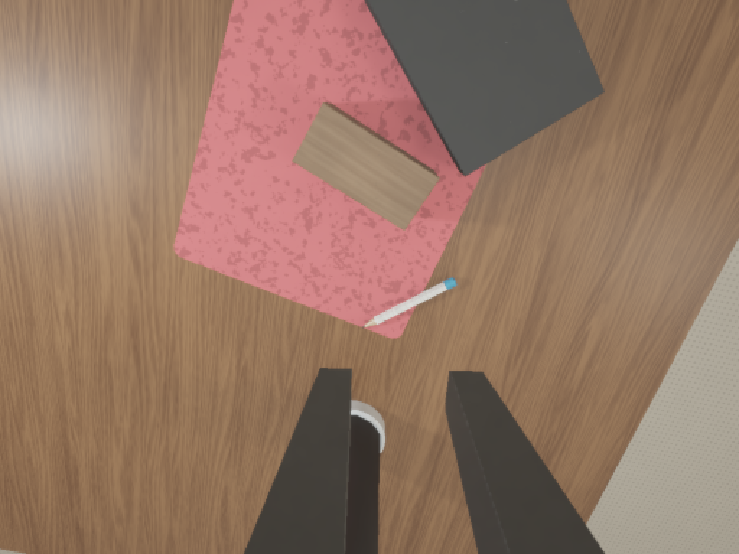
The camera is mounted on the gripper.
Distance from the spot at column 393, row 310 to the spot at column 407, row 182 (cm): 15.7 cm
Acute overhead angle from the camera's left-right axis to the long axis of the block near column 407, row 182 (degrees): 32°
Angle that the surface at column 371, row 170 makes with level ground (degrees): 0°
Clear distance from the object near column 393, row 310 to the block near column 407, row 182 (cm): 8.4 cm
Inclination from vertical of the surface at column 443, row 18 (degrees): 90°
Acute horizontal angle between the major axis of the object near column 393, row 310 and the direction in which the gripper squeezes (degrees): 32°
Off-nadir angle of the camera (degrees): 21°
